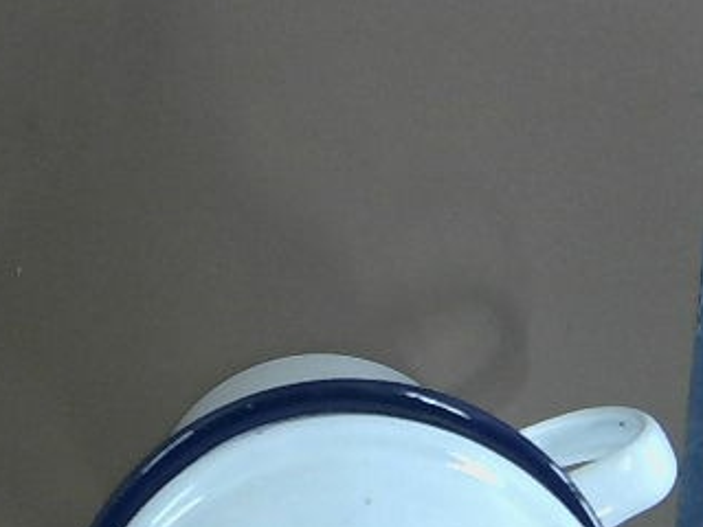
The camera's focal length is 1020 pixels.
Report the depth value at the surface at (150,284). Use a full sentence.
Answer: The surface at (150,284) has a depth from the camera of 0.285 m.
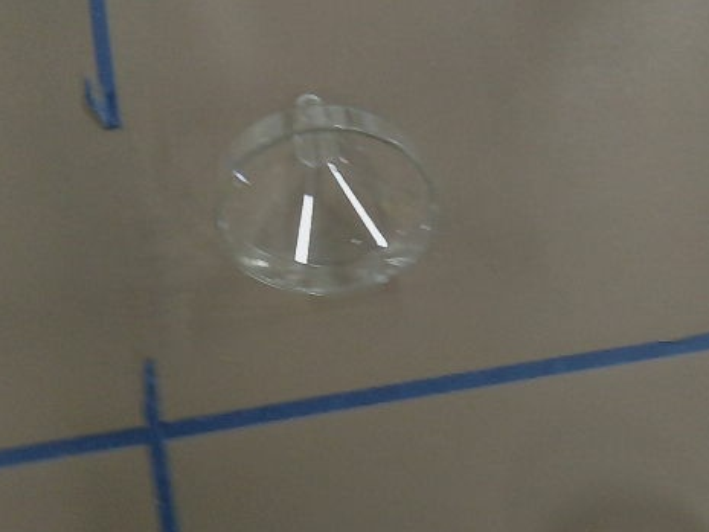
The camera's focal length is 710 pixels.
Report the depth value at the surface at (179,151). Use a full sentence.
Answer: The surface at (179,151) has a depth from the camera of 0.429 m.
